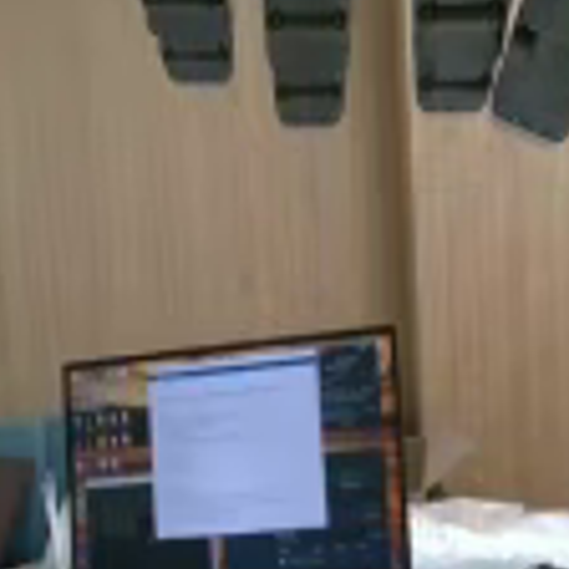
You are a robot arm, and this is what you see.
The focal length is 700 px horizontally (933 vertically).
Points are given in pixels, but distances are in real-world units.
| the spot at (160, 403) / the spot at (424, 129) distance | 1.64 m |
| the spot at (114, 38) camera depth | 2.61 m |
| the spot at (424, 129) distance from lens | 2.48 m |
